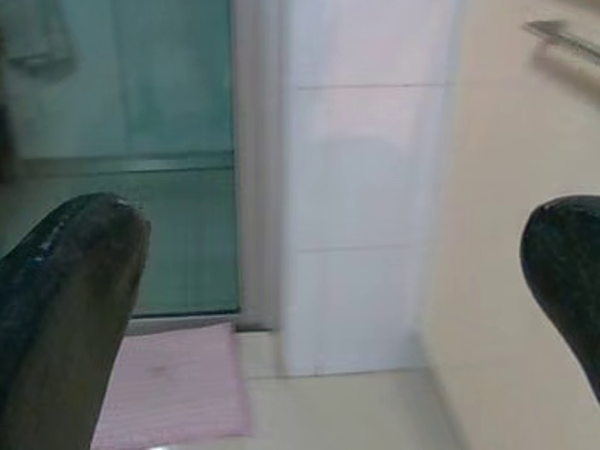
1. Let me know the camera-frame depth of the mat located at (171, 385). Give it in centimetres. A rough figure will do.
It's about 110 cm away.
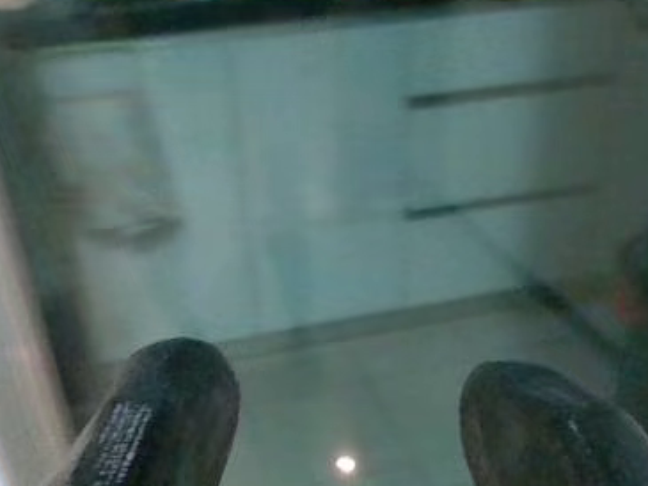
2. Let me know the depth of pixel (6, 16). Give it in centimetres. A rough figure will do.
It's about 47 cm away.
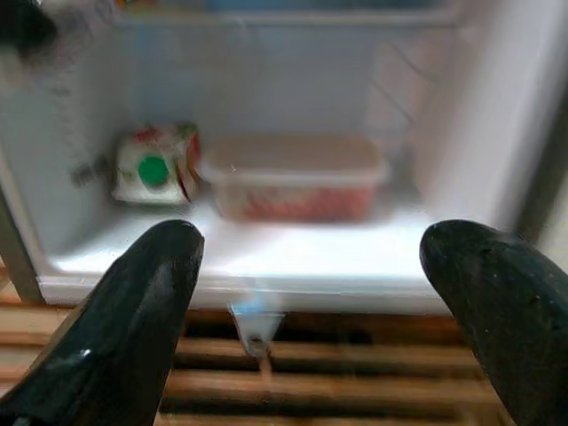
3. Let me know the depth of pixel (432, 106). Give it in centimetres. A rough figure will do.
It's about 39 cm away.
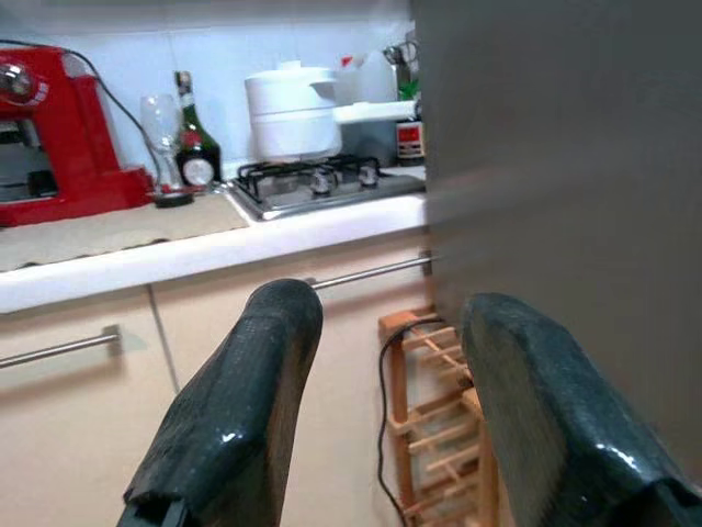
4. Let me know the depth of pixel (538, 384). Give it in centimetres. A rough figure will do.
It's about 7 cm away.
